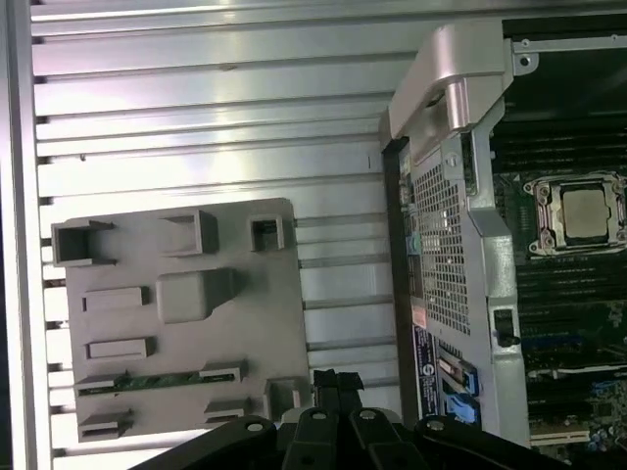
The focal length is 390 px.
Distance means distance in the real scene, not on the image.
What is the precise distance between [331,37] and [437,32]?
7.59 inches

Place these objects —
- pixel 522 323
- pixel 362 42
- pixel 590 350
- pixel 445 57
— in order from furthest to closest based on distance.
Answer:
pixel 362 42 > pixel 522 323 > pixel 590 350 > pixel 445 57

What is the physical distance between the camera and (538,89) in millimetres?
287

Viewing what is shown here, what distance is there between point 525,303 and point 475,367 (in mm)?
164

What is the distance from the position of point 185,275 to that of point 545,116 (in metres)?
0.347

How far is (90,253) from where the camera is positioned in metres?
0.363

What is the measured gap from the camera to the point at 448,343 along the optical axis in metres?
0.268

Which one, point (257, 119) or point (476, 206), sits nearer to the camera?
point (476, 206)

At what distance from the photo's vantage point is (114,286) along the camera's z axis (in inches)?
14.18

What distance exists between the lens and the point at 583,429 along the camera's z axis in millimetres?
345

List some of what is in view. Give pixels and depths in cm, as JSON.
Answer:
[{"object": "grey fixture tray", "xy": [265, 324], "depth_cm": 36.4}]

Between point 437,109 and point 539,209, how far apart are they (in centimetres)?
17.9

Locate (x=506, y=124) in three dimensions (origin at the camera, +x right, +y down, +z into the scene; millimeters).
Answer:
(182, -108, 359)

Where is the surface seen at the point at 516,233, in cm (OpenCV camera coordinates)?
(19.1, -0.7, 35.9)

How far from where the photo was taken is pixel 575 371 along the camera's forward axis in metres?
0.285

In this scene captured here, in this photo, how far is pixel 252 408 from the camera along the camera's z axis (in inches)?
14.09

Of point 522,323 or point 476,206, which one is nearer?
point 476,206

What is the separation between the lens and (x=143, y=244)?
0.363 m
